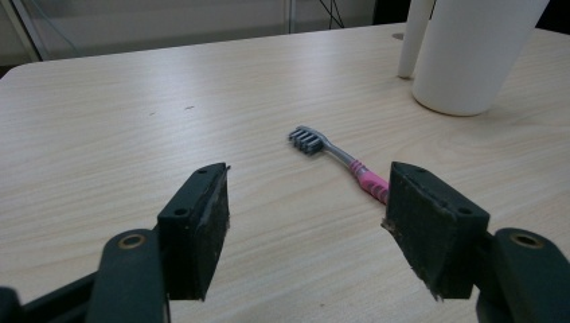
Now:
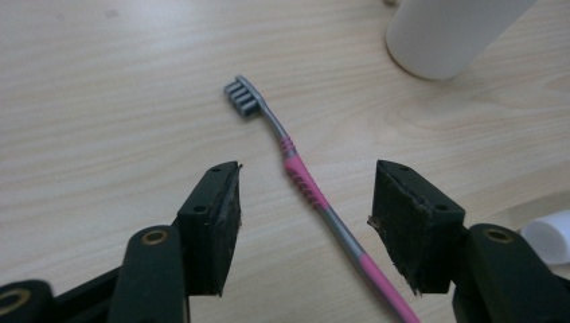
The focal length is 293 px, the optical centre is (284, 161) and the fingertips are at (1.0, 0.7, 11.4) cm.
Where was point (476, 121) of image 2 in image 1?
[529, 138]
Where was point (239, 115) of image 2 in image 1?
[306, 155]
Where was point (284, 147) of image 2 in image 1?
[354, 168]
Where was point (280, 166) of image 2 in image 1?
[356, 187]
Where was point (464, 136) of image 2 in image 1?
[524, 150]
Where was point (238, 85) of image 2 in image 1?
[301, 131]
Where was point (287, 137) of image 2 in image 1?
[354, 161]
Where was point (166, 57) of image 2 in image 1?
[235, 126]
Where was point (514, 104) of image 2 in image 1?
[558, 123]
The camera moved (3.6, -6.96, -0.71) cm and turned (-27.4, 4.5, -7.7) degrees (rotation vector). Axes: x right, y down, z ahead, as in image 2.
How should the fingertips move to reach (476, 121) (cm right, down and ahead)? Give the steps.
In image 1: (529, 138)
Lens distortion: small
With the camera's turn undone = (529, 138) rotated by (27.4, -4.5, 7.7) degrees = (532, 24)
Shift in y = 24 − 121 = -97 px
Pixels from centre = 24 − 161 = -137 px
Depth = (focal length × move down − pixels from centre × move ahead) / shift = (293 × (-6.96) − (-137) × (-0.71)) / (-97) = (-2039.28 − 97.27) / (-97) = -2136.55 / (-97) = 22.0 cm
Right of the camera = (x − centre x) × depth / focal length = (476 − 284) × 22.0 / 293 = 14.4 cm
Down from the camera = (y − centre y) × depth / focal length = (121 − 161) × 22.0 / 293 = -3.0 cm
Offset = (right, down, depth) − fingertips = (14.4, -3.0, 22.0) − (1.0, 0.7, 11.4) = (13.4, -3.7, 10.6) cm
Between the fingers? no
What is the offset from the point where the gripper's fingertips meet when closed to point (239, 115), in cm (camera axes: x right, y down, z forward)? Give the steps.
In image 1: (306, 155)
Lens distortion: small
With the camera's turn undone = (306, 155) rotated by (27.4, -4.5, 7.7) degrees = (295, 4)
Shift in y = 4 − 115 = -111 px
Pixels from centre = 4 − 161 = -157 px
Depth = (focal length × move down − pixels from centre × move ahead) / shift = (293 × (-6.96) − (-157) × (-0.71)) / (-111) = (-2039.28 − 111.47) / (-111) = -2150.75 / (-111) = 19.4 cm
Right of the camera = (x − centre x) × depth / focal length = (239 − 284) × 19.4 / 293 = -3.0 cm
Down from the camera = (y − centre y) × depth / focal length = (115 − 161) × 19.4 / 293 = -3.0 cm
Offset = (right, down, depth) − fingertips = (-3.0, -3.0, 19.4) − (1.0, 0.7, 11.4) = (-4.0, -3.7, 8.0) cm
Between the fingers? no
